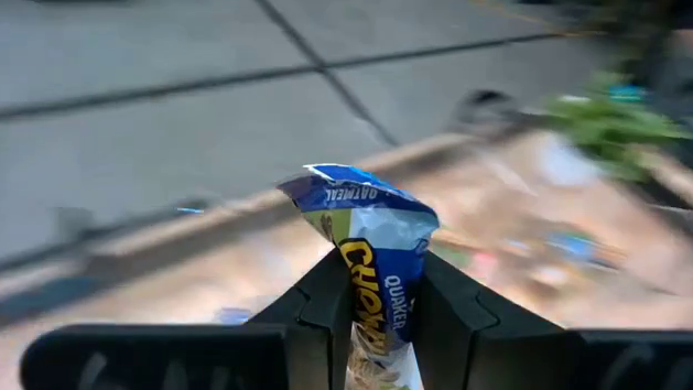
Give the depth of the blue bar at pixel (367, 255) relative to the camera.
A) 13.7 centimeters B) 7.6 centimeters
B
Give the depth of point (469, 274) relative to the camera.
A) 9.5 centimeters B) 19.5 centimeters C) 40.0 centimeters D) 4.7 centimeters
C
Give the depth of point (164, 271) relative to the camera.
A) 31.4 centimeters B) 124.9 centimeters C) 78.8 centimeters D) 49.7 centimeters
A
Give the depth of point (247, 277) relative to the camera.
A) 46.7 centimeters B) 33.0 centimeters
B
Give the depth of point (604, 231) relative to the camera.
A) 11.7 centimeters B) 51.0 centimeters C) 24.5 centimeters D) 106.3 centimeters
B
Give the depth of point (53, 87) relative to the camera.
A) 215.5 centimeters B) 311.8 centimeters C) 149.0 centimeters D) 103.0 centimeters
C
